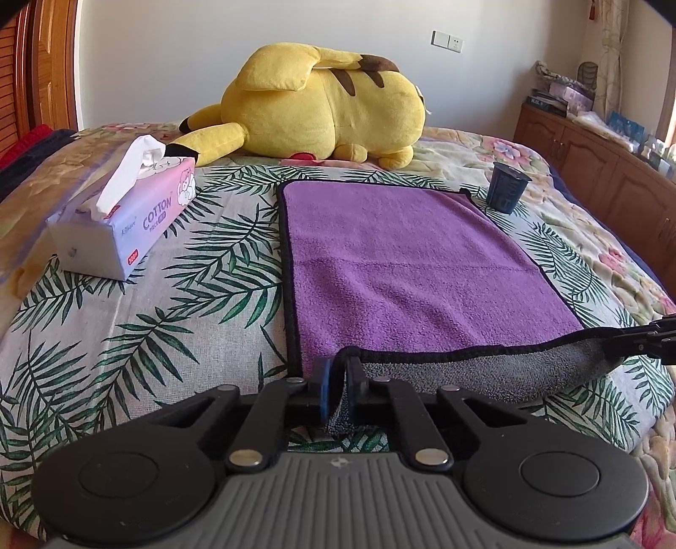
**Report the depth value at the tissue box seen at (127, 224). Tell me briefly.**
Roughly 18.6 cm from the viewpoint.

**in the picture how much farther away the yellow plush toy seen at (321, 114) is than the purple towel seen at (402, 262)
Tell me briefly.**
Around 19.0 cm, I think.

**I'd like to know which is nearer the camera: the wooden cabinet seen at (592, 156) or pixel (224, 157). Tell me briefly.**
Pixel (224, 157).

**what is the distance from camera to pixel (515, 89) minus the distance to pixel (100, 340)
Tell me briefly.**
Pixel (515, 89) is 110.1 cm farther back.

